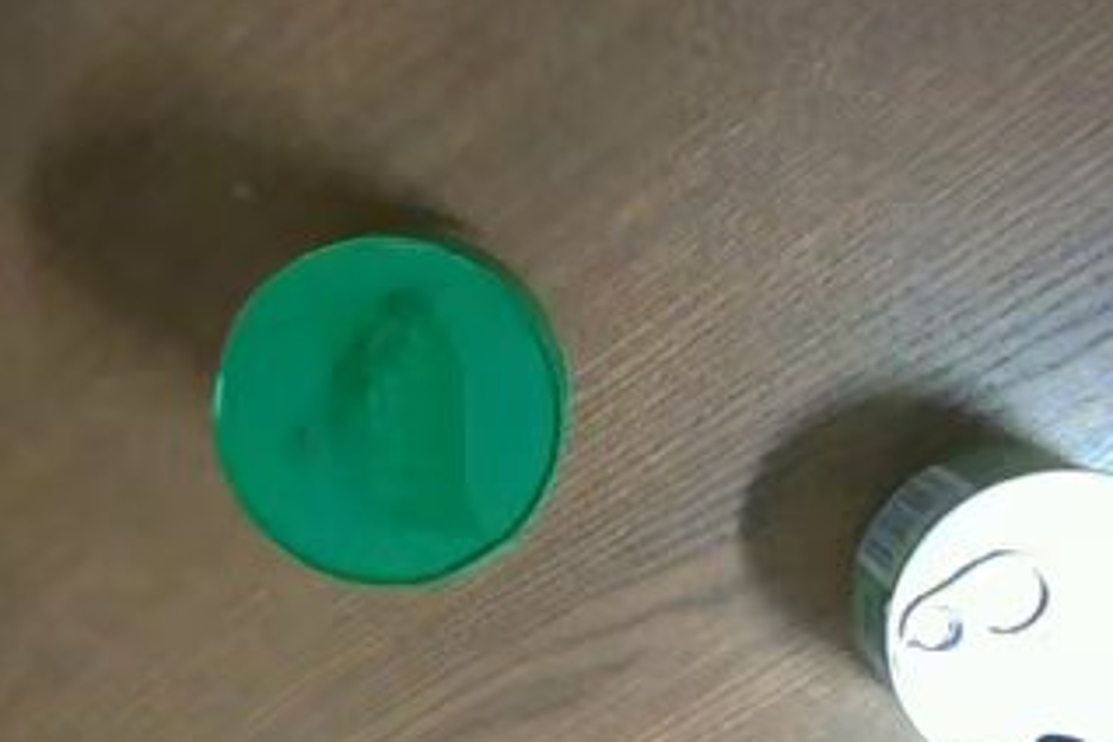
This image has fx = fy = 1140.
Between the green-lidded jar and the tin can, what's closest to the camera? Of the green-lidded jar and the tin can, the shallower in depth is the green-lidded jar.
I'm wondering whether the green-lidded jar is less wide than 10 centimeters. Yes.
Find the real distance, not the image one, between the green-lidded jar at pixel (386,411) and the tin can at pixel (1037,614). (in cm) Straight-line distance, the green-lidded jar to the tin can: 16.2 centimeters.
